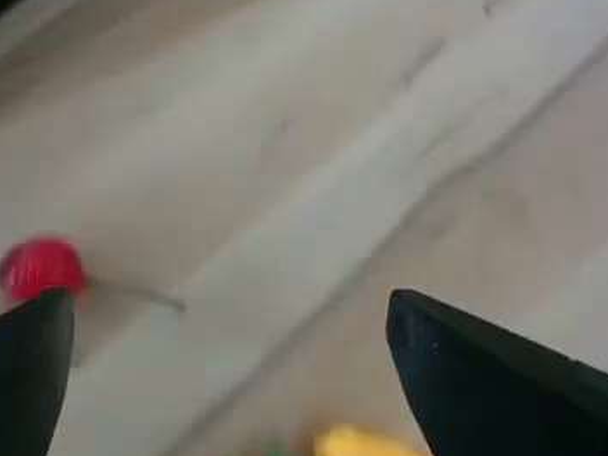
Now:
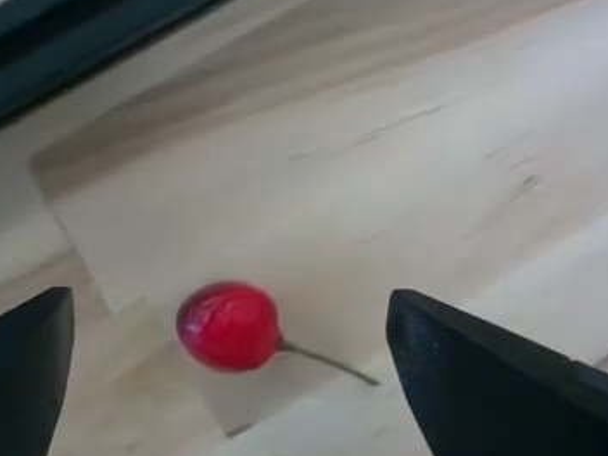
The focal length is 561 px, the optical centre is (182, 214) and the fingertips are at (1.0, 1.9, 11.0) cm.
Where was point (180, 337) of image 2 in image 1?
[2, 290]
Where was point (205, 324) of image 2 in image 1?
[20, 276]
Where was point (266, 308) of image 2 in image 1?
[70, 255]
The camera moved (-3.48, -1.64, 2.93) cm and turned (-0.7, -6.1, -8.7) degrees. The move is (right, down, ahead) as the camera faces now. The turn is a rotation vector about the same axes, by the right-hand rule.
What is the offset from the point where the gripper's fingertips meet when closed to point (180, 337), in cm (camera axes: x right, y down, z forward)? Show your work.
In image 1: (2, 290)
Lens distortion: small
Without the rotation = (2, 290) rotated by (0.7, 6.1, 8.7) degrees = (57, 258)
Parallax in x = 57 − 180 = -123 px
Pixels from centre = 57 − 182 = -125 px
Depth = (focal length × move right − pixels from centre × move ahead) / parallax = (561 × (-3.48) − (-125) × 2.93) / (-123) = (-1952.28 − (-366.25)) / (-123) = -1586.03 / (-123) = 12.9 cm
Right of the camera = (x − centre x) × depth / focal length = (180 − 182) × 12.9 / 561 = 0.0 cm
Down from the camera = (y − centre y) × depth / focal length = (337 − 214) × 12.9 / 561 = 2.8 cm
From the fingertips = (right, down, depth) − fingertips = (0.0, 2.8, 12.9) − (1.0, 1.9, 11.0) = (-1.0, 0.9, 1.9) cm
Between the fingers? maybe
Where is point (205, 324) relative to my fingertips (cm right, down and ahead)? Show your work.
In image 1: (20, 276)
Lens distortion: small
Without the rotation = (20, 276) rotated by (0.7, 6.1, 8.7) degrees = (76, 248)
Parallax in x = 76 − 205 = -129 px
Pixels from centre = 76 − 182 = -106 px
Depth = (focal length × move right − pixels from centre × move ahead) / parallax = (561 × (-3.48) − (-106) × 2.93) / (-129) = (-1952.28 − (-310.58)) / (-129) = -1641.7 / (-129) = 12.7 cm
Right of the camera = (x − centre x) × depth / focal length = (205 − 182) × 12.7 / 561 = 0.5 cm
Down from the camera = (y − centre y) × depth / focal length = (324 − 214) × 12.7 / 561 = 2.5 cm
From the fingertips = (right, down, depth) − fingertips = (0.5, 2.5, 12.7) − (1.0, 1.9, 11.0) = (-0.5, 0.6, 1.7) cm
Between the fingers? maybe
